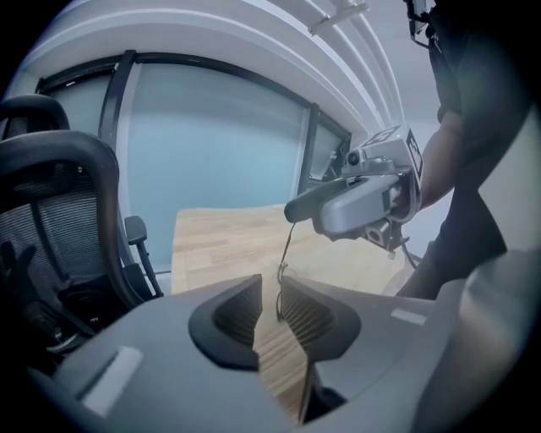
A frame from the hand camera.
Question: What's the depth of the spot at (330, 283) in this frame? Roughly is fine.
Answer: 27 centimetres

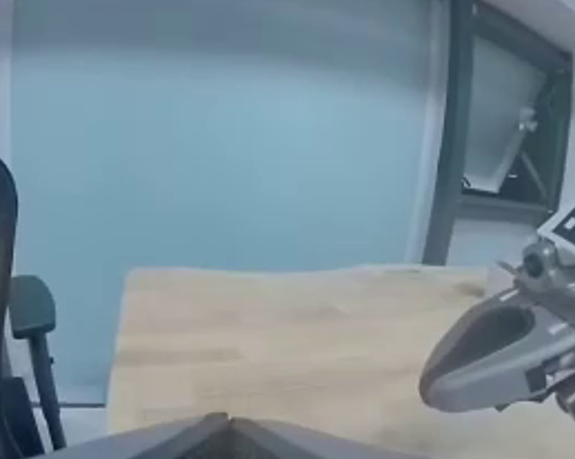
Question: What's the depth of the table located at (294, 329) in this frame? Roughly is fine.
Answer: 52 centimetres

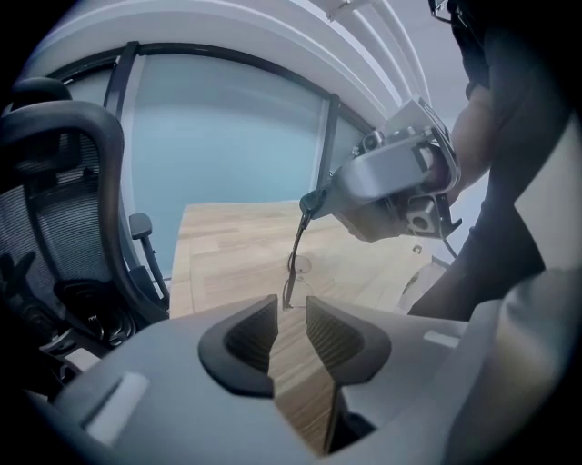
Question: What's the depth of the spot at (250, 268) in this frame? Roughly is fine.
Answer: 25 centimetres

